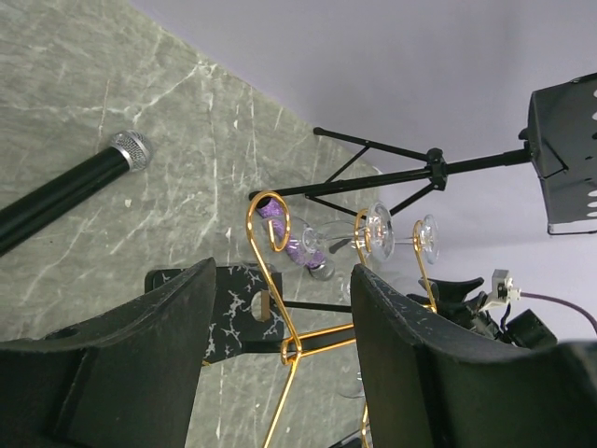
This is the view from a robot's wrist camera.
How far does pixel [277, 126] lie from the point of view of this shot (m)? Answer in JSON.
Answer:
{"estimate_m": 0.737}
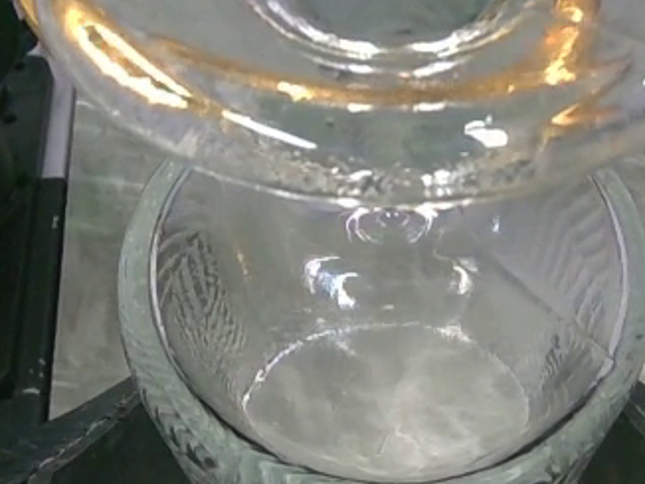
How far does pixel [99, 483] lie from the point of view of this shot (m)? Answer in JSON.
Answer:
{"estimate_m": 0.103}
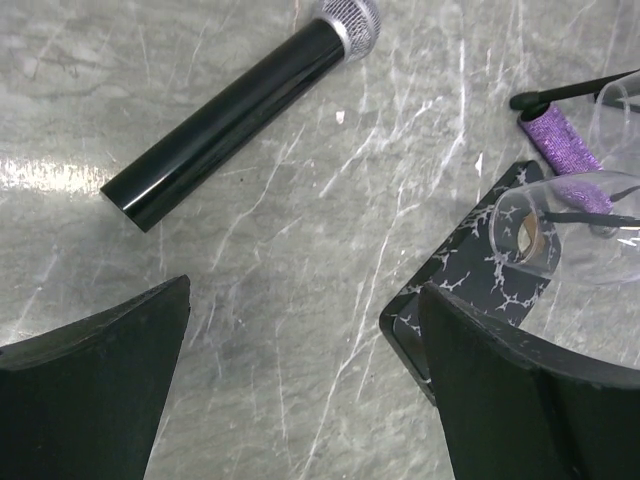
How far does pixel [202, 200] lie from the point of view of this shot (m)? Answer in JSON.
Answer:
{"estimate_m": 0.271}
